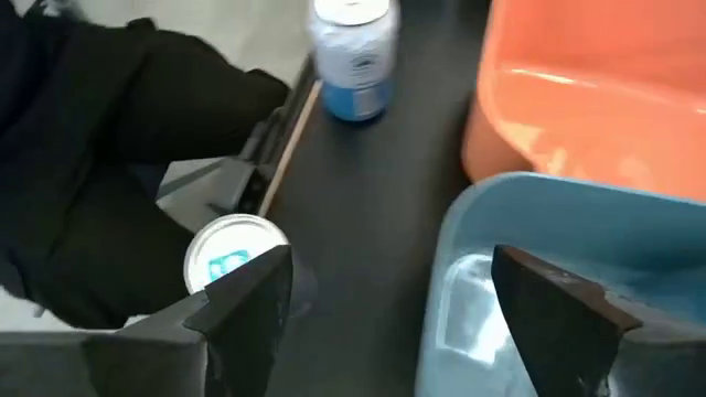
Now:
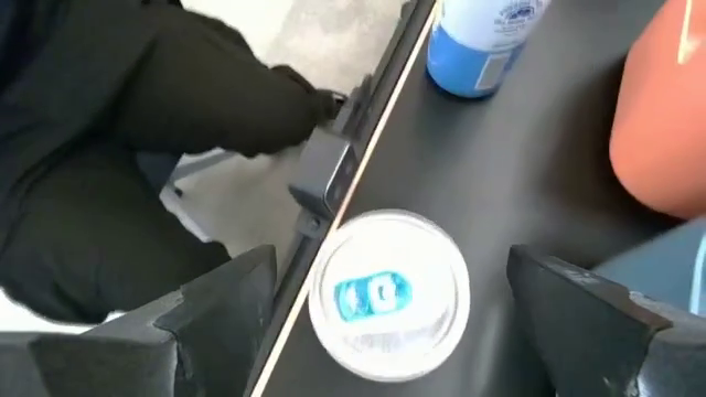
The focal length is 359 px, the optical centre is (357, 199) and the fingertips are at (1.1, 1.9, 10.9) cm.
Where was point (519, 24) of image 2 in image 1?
[368, 69]
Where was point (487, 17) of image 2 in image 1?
[344, 66]
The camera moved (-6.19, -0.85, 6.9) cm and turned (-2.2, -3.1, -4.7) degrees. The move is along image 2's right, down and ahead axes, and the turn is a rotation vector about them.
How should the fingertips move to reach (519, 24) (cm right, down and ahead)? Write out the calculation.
Same point in image 1: (368, 69)
Lens distortion: small
With the camera's turn undone = (368, 69) rotated by (2.2, 3.1, 4.7) degrees = (399, 55)
Shift in x = 399 - 519 = -120 px
Pixels from centre = 399 - 357 = 42 px
Depth = (focal length × move right - pixels from centre × move ahead) / shift = (359 × (-6.19) - 42 × 6.9) / (-120) = (-2222.21 - 289.8) / (-120) = -2512.01 / (-120) = 20.9 cm
Right of the camera = (x - centre x) × depth / focal length = (519 - 357) × 20.9 / 359 = 9.4 cm
Down from the camera = (y - centre y) × depth / focal length = (24 - 199) × 20.9 / 359 = -10.2 cm
From the fingertips = (right, down, depth) - fingertips = (9.4, -10.2, 20.9) - (1.1, 1.9, 10.9) = (8.3, -12.1, 10.0) cm
Between the fingers? no
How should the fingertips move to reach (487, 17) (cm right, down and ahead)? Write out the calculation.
Same point in image 1: (344, 66)
Lens distortion: small
With the camera's turn undone = (344, 66) rotated by (2.2, 3.1, 4.7) degrees = (375, 50)
Shift in x = 375 - 487 = -112 px
Pixels from centre = 375 - 357 = 18 px
Depth = (focal length × move right - pixels from centre × move ahead) / shift = (359 × (-6.19) - 18 × 6.9) / (-112) = (-2222.21 - 124.2) / (-112) = -2346.41 / (-112) = 21.0 cm
Right of the camera = (x - centre x) × depth / focal length = (487 - 357) × 21.0 / 359 = 7.6 cm
Down from the camera = (y - centre y) × depth / focal length = (17 - 199) × 21.0 / 359 = -10.6 cm
From the fingertips = (right, down, depth) - fingertips = (7.6, -10.6, 21.0) - (1.1, 1.9, 10.9) = (6.5, -12.5, 10.1) cm
Between the fingers? no
